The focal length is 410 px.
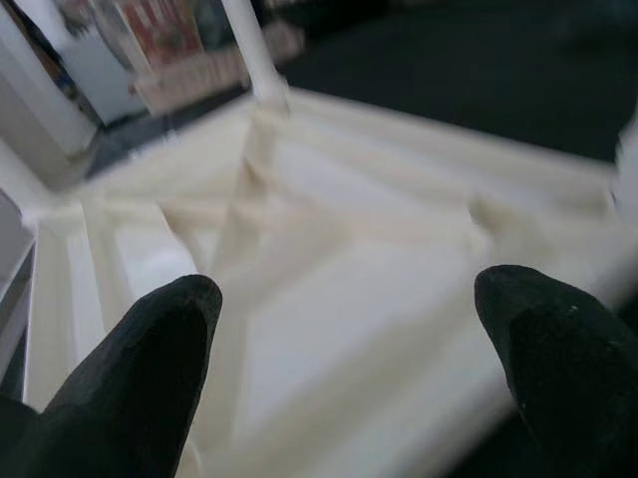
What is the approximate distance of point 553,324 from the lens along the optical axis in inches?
2.79

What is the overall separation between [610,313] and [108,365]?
84mm

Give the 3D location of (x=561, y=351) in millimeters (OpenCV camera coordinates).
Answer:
(41, 20, 69)

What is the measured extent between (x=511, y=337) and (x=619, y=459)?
26 millimetres

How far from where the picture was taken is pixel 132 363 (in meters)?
0.064

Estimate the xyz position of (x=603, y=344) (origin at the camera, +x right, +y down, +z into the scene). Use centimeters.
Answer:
(4.3, 1.6, 6.1)

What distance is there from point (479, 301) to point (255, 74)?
494 millimetres

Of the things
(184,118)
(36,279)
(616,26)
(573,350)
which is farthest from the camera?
(184,118)

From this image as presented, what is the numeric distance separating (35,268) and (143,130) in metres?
0.455

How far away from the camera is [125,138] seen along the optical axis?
72.3 centimetres

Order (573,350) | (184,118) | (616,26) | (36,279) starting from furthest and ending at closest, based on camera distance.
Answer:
(184,118), (616,26), (36,279), (573,350)

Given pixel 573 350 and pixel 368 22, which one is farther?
pixel 368 22

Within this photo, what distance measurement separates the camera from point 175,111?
30.18 inches

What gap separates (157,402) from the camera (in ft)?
0.221

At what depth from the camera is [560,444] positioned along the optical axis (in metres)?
0.069

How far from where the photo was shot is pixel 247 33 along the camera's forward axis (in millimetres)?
489

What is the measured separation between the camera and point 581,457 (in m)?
0.064

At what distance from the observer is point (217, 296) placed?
0.100m

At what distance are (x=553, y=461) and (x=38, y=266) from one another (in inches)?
15.57

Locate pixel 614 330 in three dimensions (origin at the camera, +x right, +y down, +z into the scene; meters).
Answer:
(0.047, 0.015, 0.064)

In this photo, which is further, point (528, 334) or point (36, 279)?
point (36, 279)

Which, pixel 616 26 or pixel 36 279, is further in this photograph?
pixel 616 26
